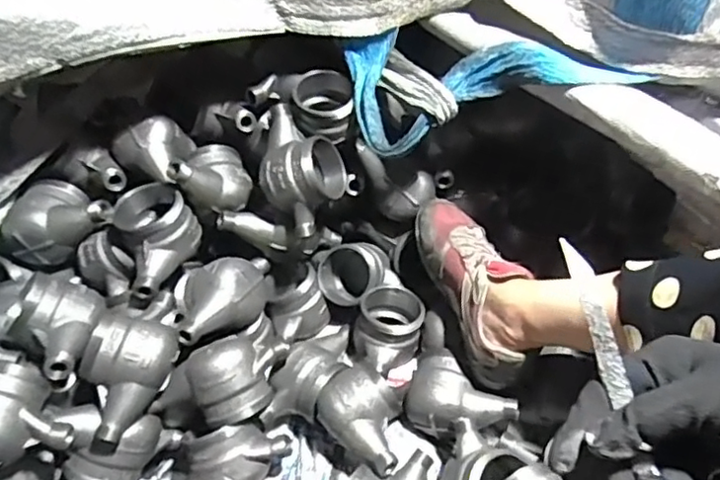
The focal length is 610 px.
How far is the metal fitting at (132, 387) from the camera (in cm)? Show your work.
Endpoints: (153, 320), (95, 448)
True size ≈ 15.1 cm
Apparent size = sqrt((153 - 95)^2 + (448 - 320)^2) = 141 px
Depth = focal length * true size / apparent size = 610 * 15.1 / 141 = 65.3 cm
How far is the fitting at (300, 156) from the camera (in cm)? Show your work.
Endpoints: (284, 103), (284, 211)
True size ≈ 13.0 cm
Apparent size = 211 - 103 = 108 px
Depth = focal length * true size / apparent size = 610 * 13.0 / 108 = 73.4 cm
